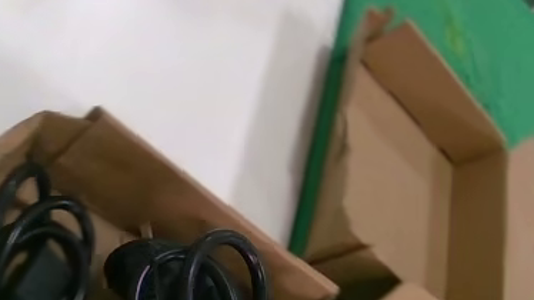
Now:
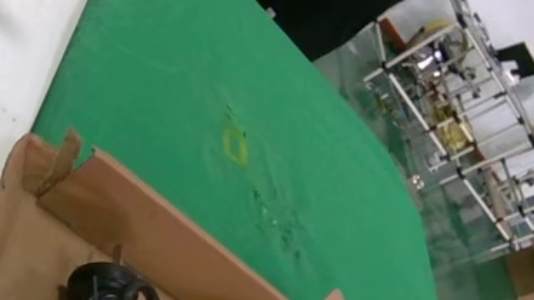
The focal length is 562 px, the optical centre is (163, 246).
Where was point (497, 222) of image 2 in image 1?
out of view
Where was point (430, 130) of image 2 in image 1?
out of view
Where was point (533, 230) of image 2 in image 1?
out of view
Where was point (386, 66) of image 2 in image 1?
out of view
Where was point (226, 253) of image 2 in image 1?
[468, 94]
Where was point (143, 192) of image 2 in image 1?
[427, 47]
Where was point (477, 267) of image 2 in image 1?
out of view
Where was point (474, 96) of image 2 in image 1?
out of view
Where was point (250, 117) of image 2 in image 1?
[463, 20]
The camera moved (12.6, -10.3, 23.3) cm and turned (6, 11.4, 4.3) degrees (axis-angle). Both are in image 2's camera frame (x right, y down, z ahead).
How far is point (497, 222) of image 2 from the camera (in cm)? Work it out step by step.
Match in image 1: out of view, so can't triangulate
Estimated depth ≈ 477.7 cm
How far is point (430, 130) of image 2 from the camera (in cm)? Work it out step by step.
Match in image 1: out of view, so can't triangulate
Estimated depth ≈ 416.6 cm
